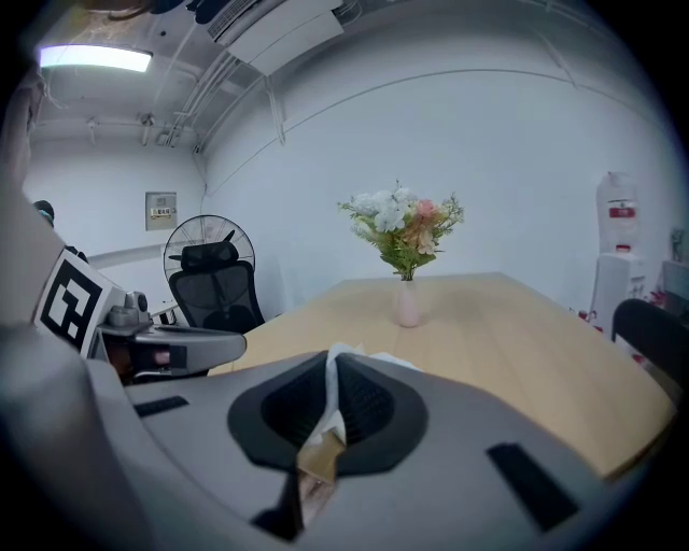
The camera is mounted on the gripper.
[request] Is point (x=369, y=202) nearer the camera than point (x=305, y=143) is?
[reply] yes
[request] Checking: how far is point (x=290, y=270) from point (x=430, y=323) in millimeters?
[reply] 1216 mm
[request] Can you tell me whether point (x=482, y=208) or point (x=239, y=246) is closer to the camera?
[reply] point (x=482, y=208)
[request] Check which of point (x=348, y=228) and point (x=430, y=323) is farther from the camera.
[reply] point (x=348, y=228)
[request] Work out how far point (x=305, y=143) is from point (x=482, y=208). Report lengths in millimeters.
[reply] 1332 mm
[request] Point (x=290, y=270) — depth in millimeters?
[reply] 1396 mm
